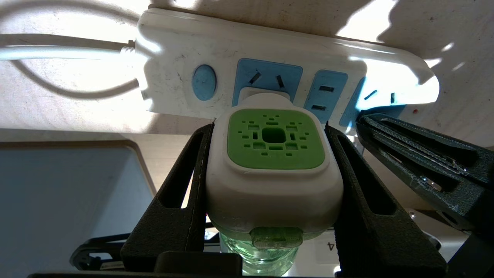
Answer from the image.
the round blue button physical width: 14 mm
